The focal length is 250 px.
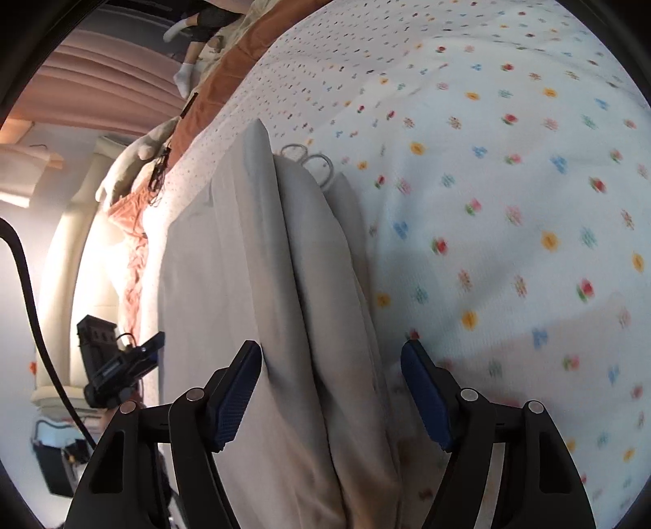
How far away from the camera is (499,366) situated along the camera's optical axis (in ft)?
0.219

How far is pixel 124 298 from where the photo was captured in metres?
0.862

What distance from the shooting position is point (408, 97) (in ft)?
0.350

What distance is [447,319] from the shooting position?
3.27 inches

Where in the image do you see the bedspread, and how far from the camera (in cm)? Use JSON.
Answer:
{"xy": [508, 203], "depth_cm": 7.1}

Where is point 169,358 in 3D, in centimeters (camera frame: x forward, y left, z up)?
(26.6, 20.4, -10.4)

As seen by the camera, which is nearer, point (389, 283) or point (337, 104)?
point (389, 283)

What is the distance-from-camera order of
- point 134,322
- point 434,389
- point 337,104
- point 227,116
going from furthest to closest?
point 134,322 → point 227,116 → point 337,104 → point 434,389

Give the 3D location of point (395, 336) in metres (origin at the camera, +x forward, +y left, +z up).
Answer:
(0.098, -0.028, -0.024)

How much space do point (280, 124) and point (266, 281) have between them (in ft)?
0.674

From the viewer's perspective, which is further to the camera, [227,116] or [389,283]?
[227,116]

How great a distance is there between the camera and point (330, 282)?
3.86 inches

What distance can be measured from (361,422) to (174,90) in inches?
67.35

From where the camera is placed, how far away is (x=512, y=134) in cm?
6.9

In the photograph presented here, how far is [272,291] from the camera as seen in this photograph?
0.102 m

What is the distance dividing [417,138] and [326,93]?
129 mm

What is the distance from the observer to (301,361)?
96mm

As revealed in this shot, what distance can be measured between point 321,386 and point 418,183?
9.5cm

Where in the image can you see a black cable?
(29, 285)
